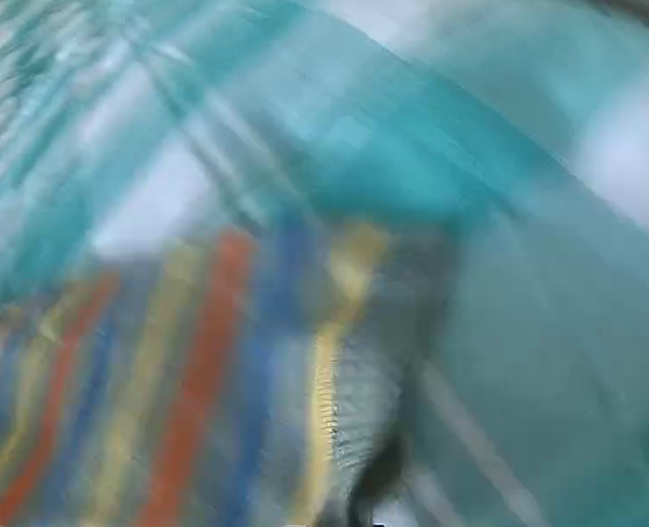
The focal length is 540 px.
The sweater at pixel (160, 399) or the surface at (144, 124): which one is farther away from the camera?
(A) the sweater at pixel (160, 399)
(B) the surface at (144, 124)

(B) the surface at (144, 124)

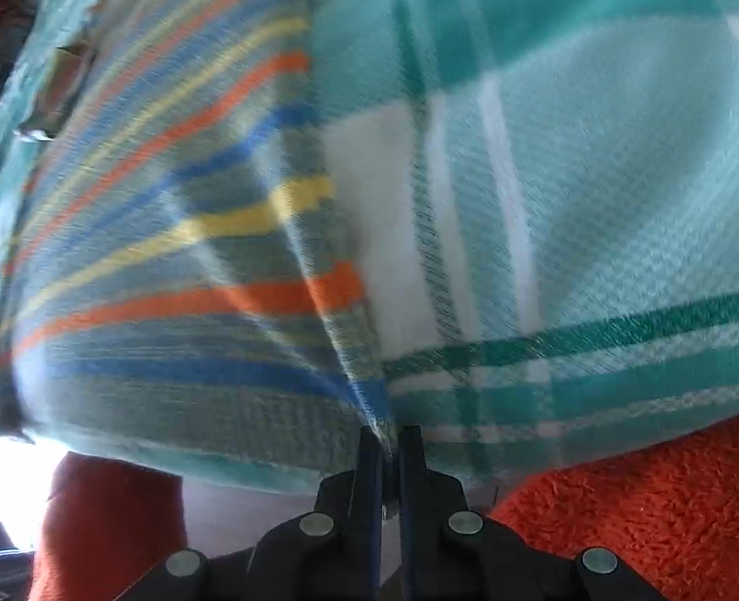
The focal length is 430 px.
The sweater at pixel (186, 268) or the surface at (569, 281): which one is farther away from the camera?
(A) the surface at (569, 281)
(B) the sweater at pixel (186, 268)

(B) the sweater at pixel (186, 268)

